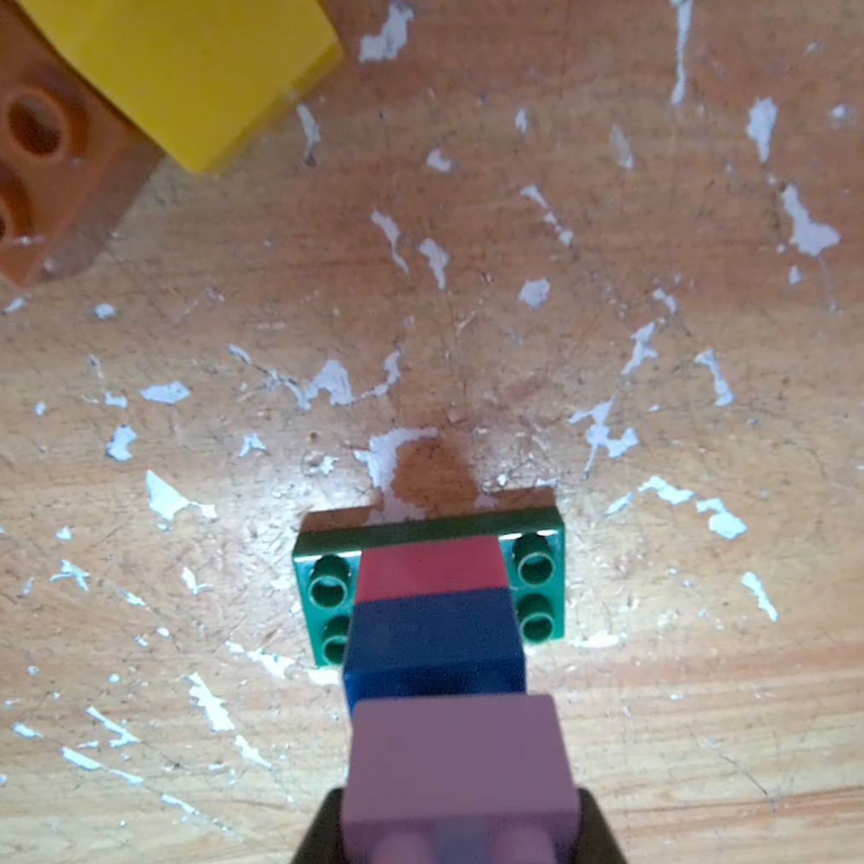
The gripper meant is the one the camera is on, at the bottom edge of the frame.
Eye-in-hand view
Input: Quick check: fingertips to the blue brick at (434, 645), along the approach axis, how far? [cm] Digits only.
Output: 1.6
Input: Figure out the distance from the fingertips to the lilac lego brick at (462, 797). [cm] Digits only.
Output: 2.5
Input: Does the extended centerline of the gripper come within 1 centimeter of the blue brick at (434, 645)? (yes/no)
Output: No
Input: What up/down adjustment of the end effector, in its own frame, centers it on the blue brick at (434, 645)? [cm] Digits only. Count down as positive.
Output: -2.0
